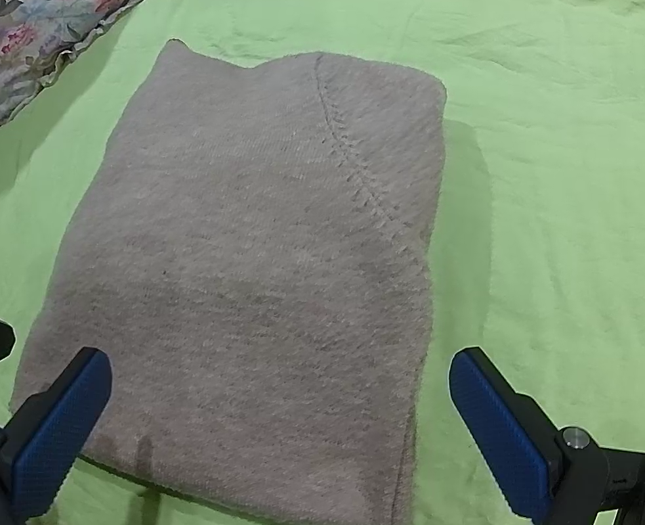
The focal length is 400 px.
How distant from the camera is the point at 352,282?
17.6cm

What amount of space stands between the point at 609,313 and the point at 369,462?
153 millimetres

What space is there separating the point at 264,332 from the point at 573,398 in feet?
0.52

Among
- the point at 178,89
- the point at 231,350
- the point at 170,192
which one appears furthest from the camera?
the point at 178,89

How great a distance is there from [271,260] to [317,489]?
0.10 metres

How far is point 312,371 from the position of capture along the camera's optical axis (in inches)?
6.56

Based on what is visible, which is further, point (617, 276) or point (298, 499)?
point (617, 276)

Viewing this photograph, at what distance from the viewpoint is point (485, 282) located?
0.690 feet

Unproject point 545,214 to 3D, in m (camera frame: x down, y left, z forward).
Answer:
(-0.027, -0.139, 0.223)

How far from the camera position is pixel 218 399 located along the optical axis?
166 millimetres

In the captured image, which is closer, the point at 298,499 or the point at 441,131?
the point at 298,499

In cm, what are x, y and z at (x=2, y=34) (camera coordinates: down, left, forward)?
(-32.3, 44.8, 37.4)

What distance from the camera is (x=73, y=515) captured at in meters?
0.17

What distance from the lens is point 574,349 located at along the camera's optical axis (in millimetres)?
181

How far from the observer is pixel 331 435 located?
0.16 meters

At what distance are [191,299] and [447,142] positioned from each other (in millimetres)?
196

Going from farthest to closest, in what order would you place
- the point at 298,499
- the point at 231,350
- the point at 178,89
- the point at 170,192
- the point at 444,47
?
the point at 444,47 → the point at 178,89 → the point at 170,192 → the point at 231,350 → the point at 298,499

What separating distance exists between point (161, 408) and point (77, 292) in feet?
0.26

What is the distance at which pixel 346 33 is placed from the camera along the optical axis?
32.9 centimetres

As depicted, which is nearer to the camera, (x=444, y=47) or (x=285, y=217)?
(x=285, y=217)

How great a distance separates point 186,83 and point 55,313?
0.18 m

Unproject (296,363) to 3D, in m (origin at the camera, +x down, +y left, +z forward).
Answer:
(0.043, 0.011, 0.168)

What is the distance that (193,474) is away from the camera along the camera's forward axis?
0.506ft
